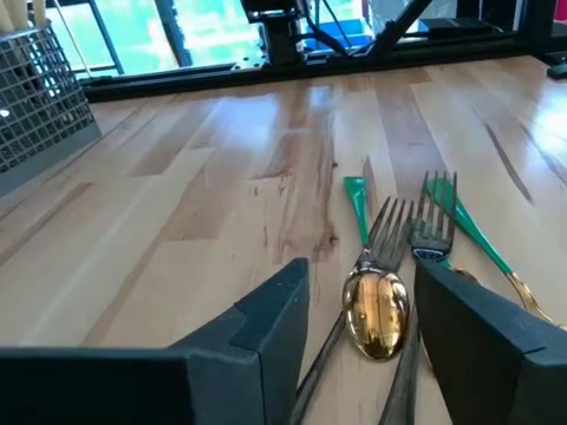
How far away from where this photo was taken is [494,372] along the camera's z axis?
2.29 inches

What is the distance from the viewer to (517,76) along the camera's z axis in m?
0.45

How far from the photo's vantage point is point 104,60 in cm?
295.4

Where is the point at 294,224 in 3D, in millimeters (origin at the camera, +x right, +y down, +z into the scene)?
(9, 9, 277)

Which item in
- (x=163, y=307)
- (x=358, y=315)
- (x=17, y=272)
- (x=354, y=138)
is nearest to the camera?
(x=358, y=315)

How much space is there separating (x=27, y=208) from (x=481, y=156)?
0.41m

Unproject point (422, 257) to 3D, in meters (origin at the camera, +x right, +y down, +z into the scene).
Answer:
(0.083, 0.027, 0.220)

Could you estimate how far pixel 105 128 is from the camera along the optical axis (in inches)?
21.29

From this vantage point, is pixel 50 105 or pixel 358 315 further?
pixel 50 105

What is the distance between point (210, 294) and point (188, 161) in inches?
7.98

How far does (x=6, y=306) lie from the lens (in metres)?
0.26

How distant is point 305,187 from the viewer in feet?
1.04

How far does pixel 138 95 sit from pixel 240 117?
25.4 cm

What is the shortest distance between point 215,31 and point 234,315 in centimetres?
317.7

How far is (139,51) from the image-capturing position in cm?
294.2

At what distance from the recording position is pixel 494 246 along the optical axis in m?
0.22

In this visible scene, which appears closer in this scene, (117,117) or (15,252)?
(15,252)

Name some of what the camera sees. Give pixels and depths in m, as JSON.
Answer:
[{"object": "gold spoon", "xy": [376, 313], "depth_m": 0.186}]
